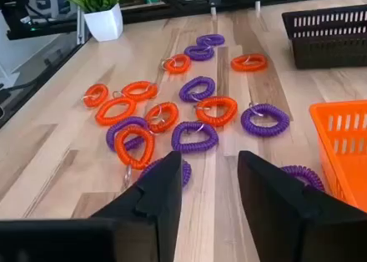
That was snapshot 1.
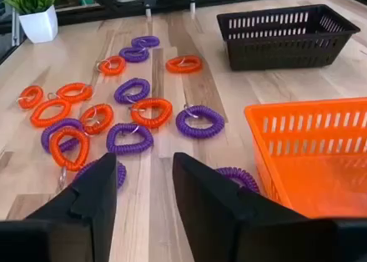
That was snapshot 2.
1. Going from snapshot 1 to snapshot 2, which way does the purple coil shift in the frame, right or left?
left
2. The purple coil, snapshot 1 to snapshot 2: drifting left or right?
left
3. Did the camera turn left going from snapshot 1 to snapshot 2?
no
